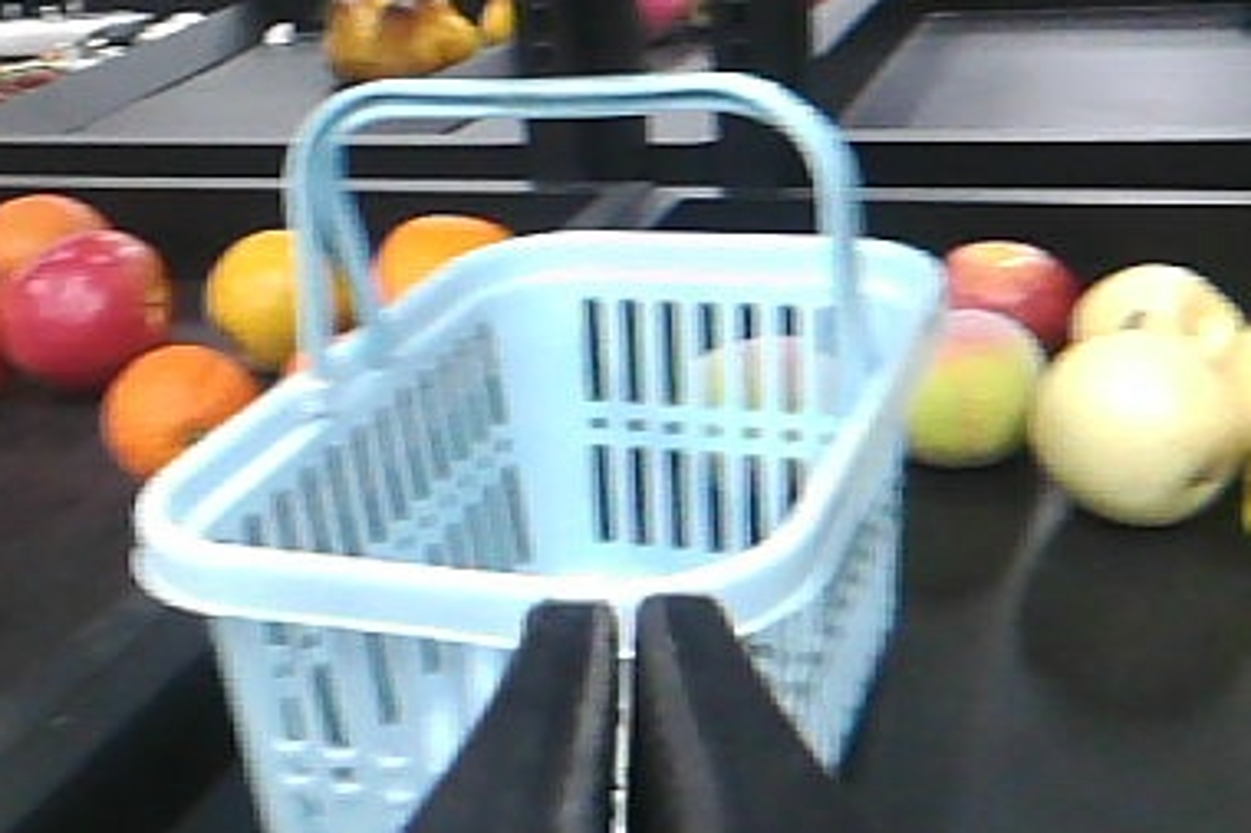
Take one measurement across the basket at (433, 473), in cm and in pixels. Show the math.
True span ≈ 26.5 cm
Opposite edges: (137, 564), (933, 320)
Apparent span = √((933 − 137)² + (564 − 320)²) = 833 px
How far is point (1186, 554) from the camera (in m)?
0.675
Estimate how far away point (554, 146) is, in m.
1.052
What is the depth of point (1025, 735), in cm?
57.0
